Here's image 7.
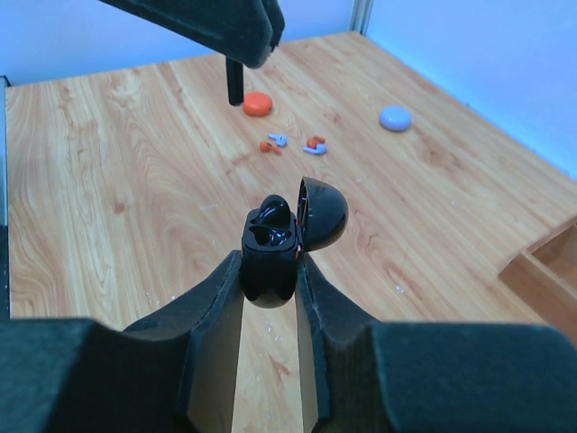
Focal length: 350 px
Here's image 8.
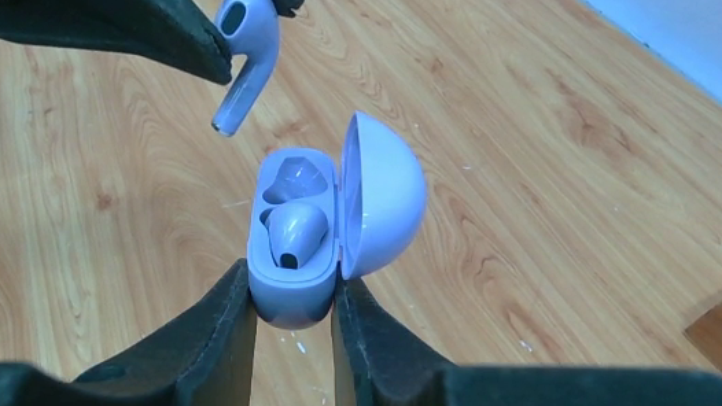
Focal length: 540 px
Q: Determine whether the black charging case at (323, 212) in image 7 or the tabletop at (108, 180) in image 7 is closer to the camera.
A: the black charging case
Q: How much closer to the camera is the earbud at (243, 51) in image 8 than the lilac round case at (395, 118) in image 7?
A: 439 mm
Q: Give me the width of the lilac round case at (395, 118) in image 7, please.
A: 50 mm
